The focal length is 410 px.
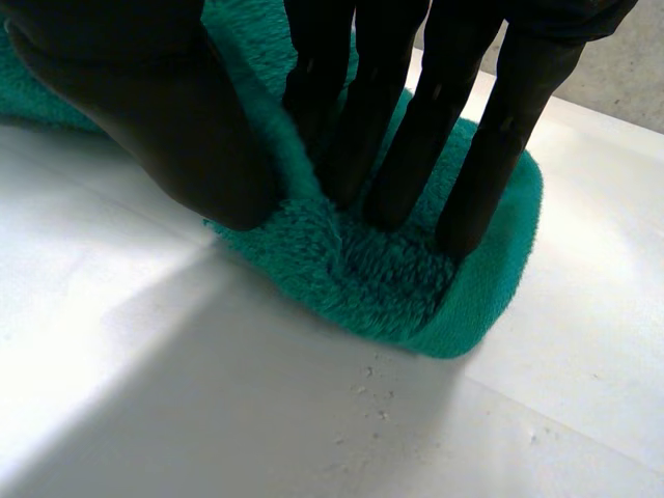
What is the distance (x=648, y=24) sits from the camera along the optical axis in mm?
463

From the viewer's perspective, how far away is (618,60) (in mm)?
489

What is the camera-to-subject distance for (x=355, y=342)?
0.121m

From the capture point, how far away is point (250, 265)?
134 millimetres

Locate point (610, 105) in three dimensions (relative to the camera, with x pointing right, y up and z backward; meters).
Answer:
(0.359, 0.178, -0.514)

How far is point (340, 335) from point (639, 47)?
0.568m

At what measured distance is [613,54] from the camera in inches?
19.22

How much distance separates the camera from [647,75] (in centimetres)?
48.5

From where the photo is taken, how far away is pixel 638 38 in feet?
1.550

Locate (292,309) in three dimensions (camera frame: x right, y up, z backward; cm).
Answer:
(-1.1, -2.0, -12.6)

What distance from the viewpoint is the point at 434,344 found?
0.125m

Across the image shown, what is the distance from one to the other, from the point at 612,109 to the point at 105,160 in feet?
1.942

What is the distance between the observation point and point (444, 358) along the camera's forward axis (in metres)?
0.125

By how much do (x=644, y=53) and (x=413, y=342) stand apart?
21.92 inches

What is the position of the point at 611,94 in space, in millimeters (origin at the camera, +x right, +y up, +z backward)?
(356, 190, -509)
